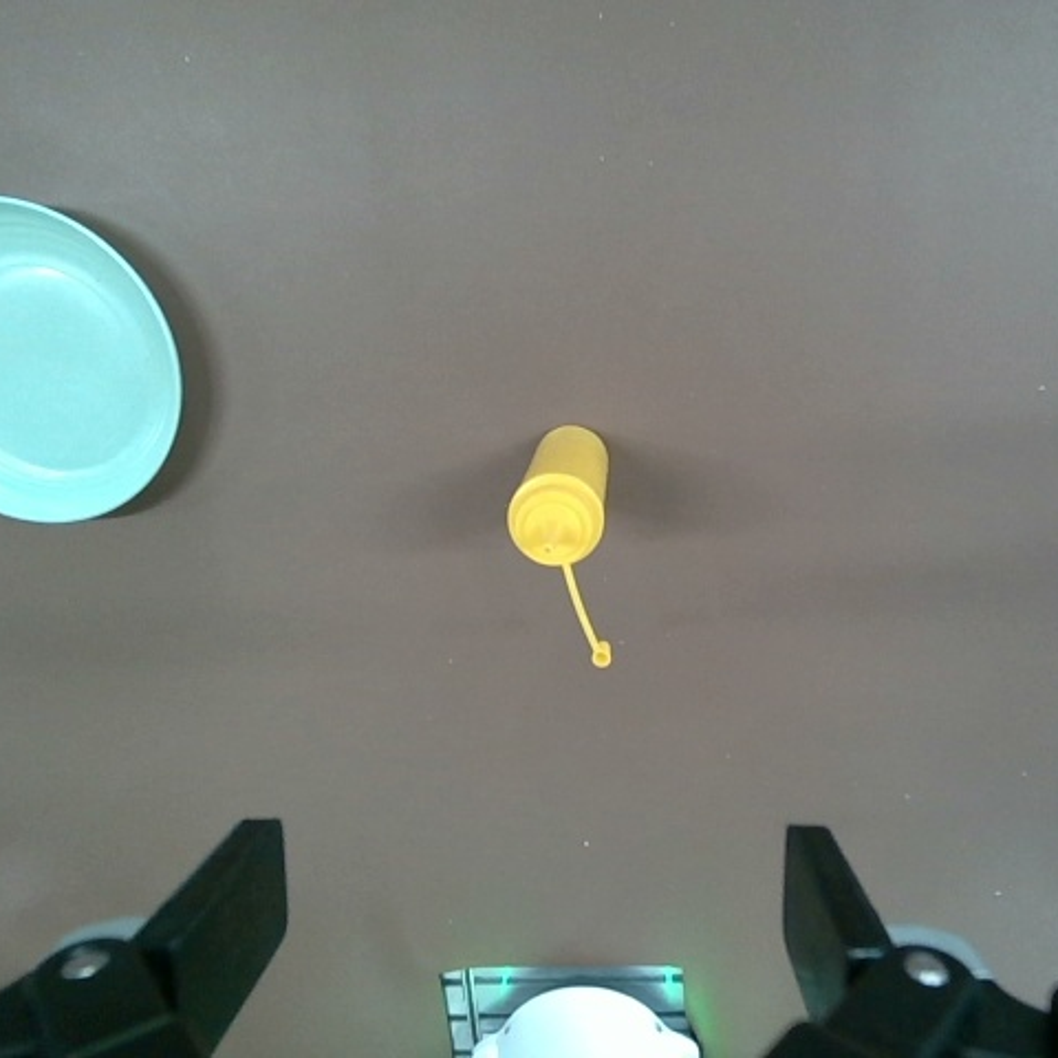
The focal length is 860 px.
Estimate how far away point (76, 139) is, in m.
0.500
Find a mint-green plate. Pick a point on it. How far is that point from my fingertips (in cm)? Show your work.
Where the fingertips would meet: at (542, 843), depth ≈ 16.4 cm
Mint-green plate: at (31, 351), depth ≈ 53.6 cm
Forward = object depth - fingertip depth = 53.6 - 16.4 = 37.2 cm
Right of the fingertips ≈ -34.8 cm
Down from the fingertips ≈ -17.5 cm
Total distance = √(forward² + right² + down²) = √(37.2² + (-34.8)² + (-17.5)²) = 53.9 cm
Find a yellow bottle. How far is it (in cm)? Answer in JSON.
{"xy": [556, 505], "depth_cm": 41.1}
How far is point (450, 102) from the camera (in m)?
0.488
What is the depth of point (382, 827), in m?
0.650
